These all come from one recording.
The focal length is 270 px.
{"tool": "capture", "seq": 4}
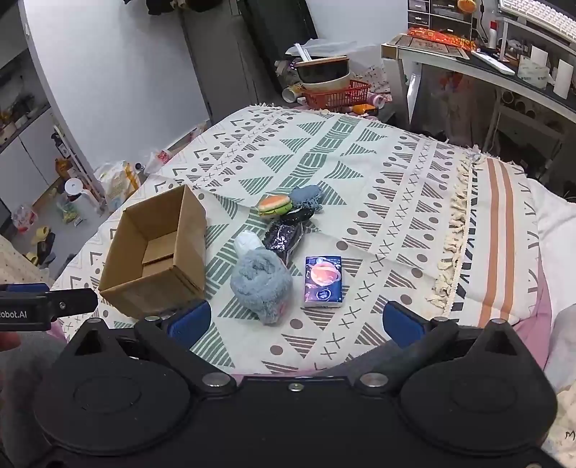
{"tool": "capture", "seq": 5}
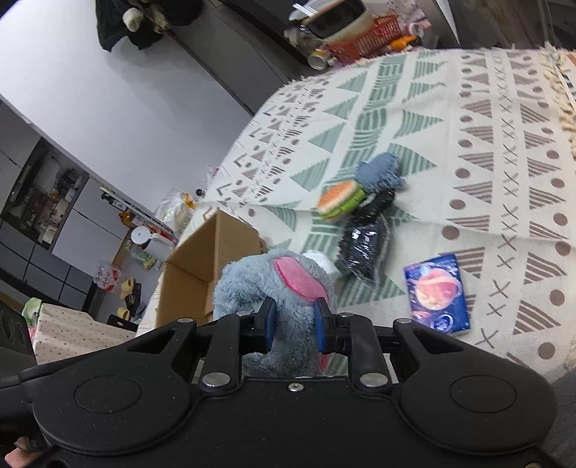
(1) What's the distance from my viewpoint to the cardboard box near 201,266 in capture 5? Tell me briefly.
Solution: The depth is 17.0 inches.
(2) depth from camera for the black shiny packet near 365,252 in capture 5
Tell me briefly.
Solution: 10.2 inches from the camera.
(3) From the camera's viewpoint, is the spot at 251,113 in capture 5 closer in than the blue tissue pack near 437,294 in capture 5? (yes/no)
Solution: No
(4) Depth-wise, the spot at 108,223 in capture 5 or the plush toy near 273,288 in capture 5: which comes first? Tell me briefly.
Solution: It looks like the plush toy near 273,288 in capture 5 is nearer.
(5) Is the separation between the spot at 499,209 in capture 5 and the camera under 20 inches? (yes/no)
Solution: Yes
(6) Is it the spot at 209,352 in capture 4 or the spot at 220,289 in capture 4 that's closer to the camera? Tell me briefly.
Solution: The spot at 209,352 in capture 4, by the look of it.
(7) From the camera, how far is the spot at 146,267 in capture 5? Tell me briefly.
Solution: The spot at 146,267 in capture 5 sits about 66.6 inches away.
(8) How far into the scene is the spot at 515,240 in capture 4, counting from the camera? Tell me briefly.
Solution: Roughly 13.6 inches.
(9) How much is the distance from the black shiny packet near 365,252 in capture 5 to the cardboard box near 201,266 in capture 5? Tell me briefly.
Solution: I'd say 11.3 inches.
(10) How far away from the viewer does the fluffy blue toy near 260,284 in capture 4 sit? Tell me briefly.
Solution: I'd estimate 12.8 inches.
